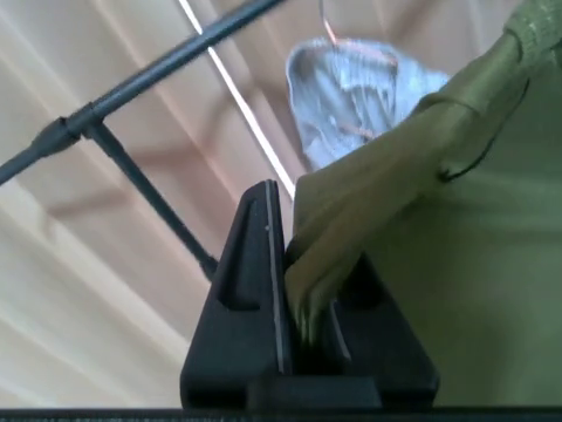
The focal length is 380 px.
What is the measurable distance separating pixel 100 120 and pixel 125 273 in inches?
16.27

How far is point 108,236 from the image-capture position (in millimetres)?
708

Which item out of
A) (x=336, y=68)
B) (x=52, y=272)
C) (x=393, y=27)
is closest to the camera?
(x=336, y=68)

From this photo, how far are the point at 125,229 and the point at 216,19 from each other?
41.7 centimetres

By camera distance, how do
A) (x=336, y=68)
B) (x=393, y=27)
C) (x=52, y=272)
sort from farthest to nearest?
1. (x=52, y=272)
2. (x=393, y=27)
3. (x=336, y=68)

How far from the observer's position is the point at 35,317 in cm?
78.5

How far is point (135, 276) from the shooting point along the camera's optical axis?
0.768 meters

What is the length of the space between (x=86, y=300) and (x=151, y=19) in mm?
606

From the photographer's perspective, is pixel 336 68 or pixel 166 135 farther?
pixel 166 135

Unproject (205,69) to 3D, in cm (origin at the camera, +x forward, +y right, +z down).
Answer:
(58.8, -11.9, -22.1)

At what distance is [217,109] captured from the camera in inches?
24.84

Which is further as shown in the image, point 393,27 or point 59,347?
point 59,347

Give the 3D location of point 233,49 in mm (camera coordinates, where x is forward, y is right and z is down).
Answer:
(568, -72, -243)

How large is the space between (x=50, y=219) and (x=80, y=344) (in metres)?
0.378

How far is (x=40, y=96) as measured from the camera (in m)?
0.553

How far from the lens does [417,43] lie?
0.653 metres

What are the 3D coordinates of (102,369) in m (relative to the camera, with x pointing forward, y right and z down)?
(0.925, -0.450, 0.399)

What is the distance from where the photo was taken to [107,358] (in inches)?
35.95

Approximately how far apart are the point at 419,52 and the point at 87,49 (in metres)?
0.536

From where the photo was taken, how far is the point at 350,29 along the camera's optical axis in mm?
616

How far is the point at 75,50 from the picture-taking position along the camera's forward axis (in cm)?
52.7

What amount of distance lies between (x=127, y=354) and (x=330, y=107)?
2.557 feet

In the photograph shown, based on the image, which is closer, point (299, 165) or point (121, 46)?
point (121, 46)
